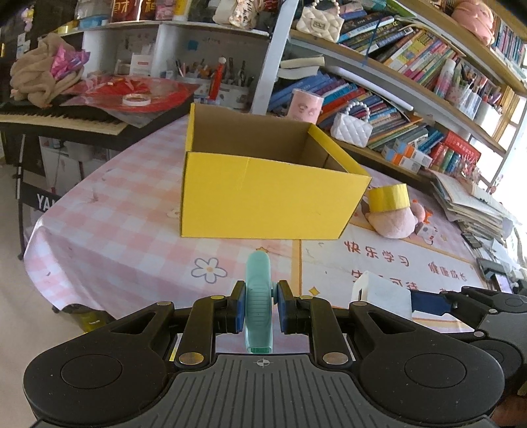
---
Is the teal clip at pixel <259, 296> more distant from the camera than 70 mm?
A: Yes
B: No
A
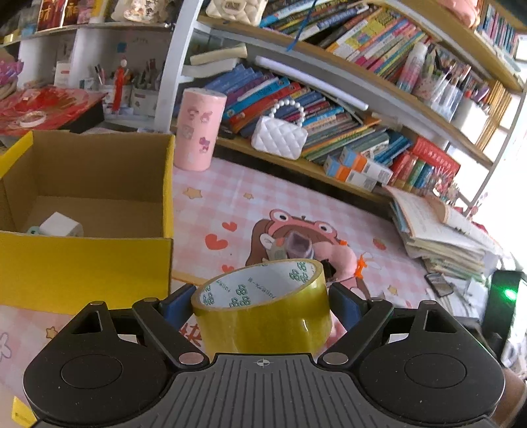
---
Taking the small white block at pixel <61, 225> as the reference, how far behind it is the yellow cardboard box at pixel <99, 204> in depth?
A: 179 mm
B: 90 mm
B
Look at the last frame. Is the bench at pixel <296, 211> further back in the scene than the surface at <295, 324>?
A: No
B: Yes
B
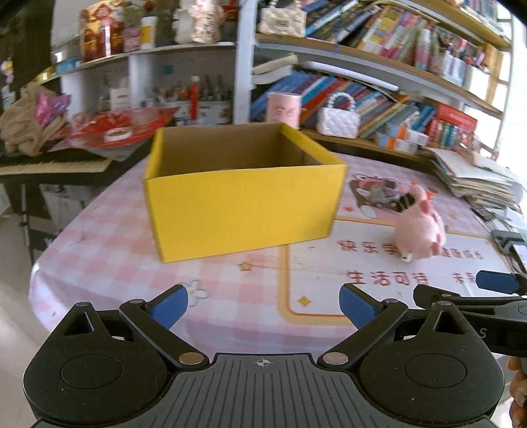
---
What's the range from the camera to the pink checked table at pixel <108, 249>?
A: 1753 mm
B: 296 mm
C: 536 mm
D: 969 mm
B
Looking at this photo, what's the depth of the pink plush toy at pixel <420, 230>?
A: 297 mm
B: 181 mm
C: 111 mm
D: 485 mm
A
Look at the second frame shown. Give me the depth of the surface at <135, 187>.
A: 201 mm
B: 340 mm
B
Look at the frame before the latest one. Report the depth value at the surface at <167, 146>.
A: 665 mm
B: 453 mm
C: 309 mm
C
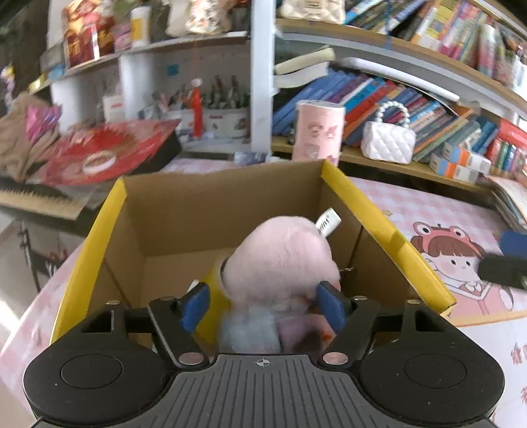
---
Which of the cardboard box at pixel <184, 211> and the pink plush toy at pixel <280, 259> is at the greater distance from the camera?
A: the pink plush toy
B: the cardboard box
B
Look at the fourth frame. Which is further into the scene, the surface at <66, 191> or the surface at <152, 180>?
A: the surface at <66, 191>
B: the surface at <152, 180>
A
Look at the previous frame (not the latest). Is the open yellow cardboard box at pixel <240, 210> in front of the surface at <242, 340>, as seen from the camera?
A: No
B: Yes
A
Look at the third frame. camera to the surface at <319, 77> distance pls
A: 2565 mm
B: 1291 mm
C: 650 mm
C
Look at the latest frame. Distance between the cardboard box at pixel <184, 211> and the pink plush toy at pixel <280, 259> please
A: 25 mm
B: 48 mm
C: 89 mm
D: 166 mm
D
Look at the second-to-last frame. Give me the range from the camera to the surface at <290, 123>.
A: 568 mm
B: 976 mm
A
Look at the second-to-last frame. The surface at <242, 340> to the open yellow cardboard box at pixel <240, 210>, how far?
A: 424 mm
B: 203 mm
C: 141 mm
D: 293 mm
C
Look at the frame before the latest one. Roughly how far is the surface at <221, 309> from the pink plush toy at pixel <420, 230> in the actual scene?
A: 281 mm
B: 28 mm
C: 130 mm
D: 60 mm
A
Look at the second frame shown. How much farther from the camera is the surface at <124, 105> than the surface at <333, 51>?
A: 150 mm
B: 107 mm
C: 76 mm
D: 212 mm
A
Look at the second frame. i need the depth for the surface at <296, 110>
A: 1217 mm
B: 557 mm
B
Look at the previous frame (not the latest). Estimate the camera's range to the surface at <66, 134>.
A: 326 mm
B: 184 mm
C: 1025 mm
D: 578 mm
D
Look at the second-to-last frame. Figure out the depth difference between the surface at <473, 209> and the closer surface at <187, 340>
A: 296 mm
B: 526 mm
A
